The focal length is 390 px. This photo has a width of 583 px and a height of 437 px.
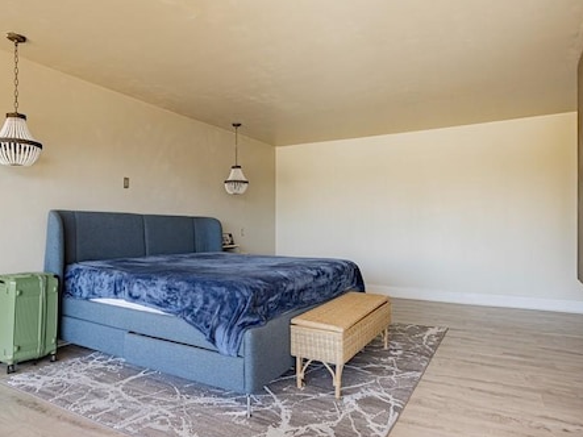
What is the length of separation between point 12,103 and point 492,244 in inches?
241

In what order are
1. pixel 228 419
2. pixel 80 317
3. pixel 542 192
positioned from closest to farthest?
pixel 228 419 → pixel 80 317 → pixel 542 192

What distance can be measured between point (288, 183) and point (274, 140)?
0.93 metres

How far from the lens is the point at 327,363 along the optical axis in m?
2.77

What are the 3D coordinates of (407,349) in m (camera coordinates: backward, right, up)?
(-3.68, 1.08, -1.23)

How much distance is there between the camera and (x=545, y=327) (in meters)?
4.54

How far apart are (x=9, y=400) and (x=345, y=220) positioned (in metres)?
5.40

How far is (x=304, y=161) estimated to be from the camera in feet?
23.9

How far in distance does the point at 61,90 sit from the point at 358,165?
4613 millimetres

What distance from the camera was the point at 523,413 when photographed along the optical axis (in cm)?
245

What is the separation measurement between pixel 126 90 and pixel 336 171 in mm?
3857

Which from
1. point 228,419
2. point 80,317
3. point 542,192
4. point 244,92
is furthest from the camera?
point 542,192

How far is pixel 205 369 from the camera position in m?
2.51

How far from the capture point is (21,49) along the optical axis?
3.24 m

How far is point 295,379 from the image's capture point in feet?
9.61

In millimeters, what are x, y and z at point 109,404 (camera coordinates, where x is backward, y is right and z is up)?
(-2429, -1183, -1210)

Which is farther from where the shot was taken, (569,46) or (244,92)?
(244,92)

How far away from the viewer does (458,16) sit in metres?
2.82

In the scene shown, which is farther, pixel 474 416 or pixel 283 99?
pixel 283 99

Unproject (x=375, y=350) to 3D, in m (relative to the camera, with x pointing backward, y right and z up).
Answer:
(-3.62, 0.77, -1.23)

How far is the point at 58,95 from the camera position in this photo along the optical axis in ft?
12.1

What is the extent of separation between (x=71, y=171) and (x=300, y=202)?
166 inches

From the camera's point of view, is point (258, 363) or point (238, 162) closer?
point (258, 363)
